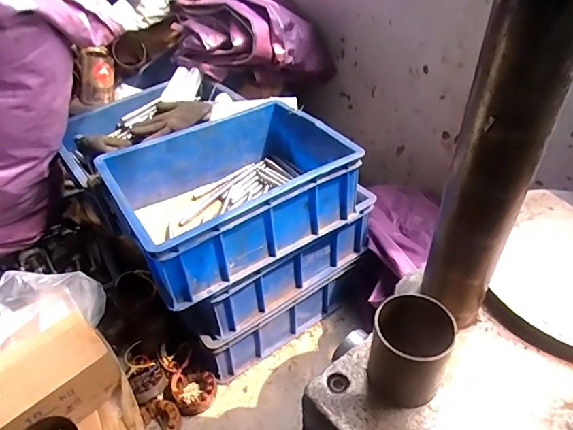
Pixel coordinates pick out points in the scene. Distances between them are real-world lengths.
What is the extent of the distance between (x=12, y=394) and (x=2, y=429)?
0.05 meters

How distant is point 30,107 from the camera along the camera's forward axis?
76.3 centimetres

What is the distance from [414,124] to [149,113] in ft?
2.16

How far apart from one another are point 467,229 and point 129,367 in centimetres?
71.7

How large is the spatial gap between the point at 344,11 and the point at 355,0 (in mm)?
38

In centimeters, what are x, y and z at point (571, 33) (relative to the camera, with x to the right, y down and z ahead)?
(17.8, -11.3, 27.7)

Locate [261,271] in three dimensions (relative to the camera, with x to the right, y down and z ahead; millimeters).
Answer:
(-43, 97, 767)

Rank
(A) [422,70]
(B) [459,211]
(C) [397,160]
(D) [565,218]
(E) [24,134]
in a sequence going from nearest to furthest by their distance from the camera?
1. (B) [459,211]
2. (D) [565,218]
3. (E) [24,134]
4. (A) [422,70]
5. (C) [397,160]

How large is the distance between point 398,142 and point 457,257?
0.81 m

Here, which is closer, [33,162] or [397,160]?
[33,162]

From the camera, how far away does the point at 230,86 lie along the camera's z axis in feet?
3.56

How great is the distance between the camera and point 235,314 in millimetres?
812

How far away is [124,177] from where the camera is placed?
32.58 inches

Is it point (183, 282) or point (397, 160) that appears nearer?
point (183, 282)

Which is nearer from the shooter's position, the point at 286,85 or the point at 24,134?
the point at 24,134

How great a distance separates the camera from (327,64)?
1330mm

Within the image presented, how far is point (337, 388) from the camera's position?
44.4 centimetres

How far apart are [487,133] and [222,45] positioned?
0.83 meters

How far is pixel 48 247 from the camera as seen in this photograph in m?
1.06

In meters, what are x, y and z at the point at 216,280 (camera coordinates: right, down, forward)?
(-0.114, 0.107, 0.721)

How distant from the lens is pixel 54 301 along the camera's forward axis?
0.75 m

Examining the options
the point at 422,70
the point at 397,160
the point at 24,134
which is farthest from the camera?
the point at 397,160

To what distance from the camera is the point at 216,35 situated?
3.442 ft
